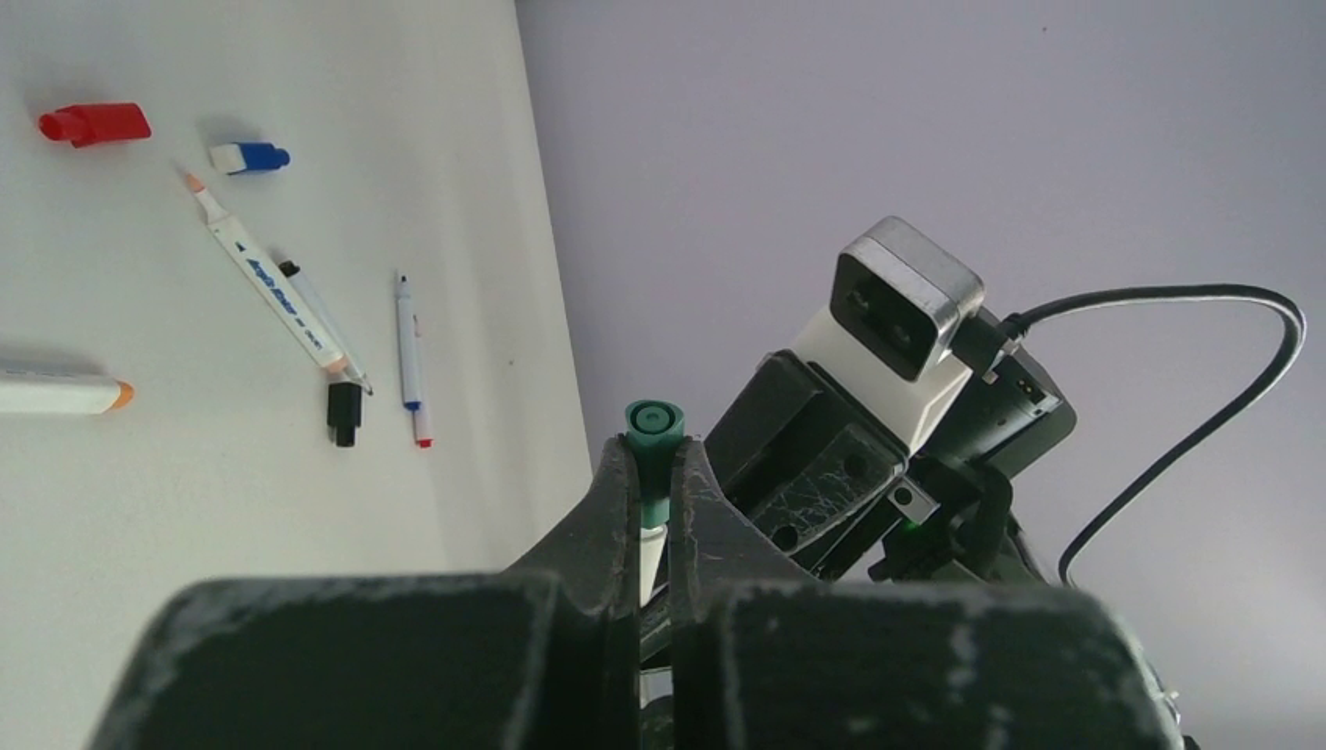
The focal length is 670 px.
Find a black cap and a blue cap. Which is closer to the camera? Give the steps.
Black cap: pixel (343, 391), depth ≈ 35.1 cm
Blue cap: pixel (265, 157), depth ≈ 31.7 cm
Depths: 31.7 < 35.1
Closer to the camera: blue cap
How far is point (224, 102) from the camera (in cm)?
31.0
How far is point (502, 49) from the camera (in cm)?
68.8
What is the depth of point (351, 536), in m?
0.350
